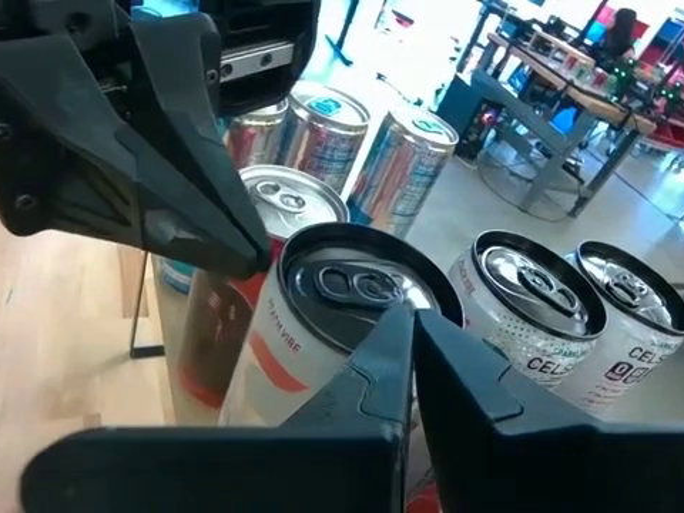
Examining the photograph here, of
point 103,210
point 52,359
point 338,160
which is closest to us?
point 103,210

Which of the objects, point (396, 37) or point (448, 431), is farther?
point (396, 37)

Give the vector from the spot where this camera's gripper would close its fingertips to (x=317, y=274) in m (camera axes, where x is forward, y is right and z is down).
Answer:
(0.020, -0.025, -0.013)

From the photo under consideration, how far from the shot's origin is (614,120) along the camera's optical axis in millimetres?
2918

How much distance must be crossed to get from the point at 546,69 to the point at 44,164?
341.7cm

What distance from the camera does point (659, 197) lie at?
4365mm

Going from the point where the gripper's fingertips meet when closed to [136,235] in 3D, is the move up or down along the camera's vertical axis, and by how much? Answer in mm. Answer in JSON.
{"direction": "up", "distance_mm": 24}

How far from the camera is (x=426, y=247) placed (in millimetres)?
2445

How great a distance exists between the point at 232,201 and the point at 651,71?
3.888 m

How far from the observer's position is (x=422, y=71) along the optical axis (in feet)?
12.494

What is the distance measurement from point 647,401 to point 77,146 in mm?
2529

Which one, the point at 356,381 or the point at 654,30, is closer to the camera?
the point at 356,381

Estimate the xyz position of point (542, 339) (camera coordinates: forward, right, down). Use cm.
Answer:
(14.1, 6.3, 2.6)

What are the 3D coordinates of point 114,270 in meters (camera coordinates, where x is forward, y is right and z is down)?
(0.495, -0.233, 0.014)

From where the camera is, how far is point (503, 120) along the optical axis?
347.3cm

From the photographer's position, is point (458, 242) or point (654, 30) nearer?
point (458, 242)

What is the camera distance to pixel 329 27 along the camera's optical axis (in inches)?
160.21

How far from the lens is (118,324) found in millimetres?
448

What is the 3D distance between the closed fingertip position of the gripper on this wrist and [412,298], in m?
0.025

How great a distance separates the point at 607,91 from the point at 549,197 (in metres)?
0.898

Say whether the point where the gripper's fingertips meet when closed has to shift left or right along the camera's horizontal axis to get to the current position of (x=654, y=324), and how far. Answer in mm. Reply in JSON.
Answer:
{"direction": "right", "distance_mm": 99}

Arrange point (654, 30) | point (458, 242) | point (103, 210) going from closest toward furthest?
point (103, 210)
point (458, 242)
point (654, 30)

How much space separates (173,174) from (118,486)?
0.103 meters

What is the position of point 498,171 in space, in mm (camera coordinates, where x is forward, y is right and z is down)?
(3681, 1274, -690)

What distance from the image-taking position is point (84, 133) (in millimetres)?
123

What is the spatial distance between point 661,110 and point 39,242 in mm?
3963

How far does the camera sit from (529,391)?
0.213 ft
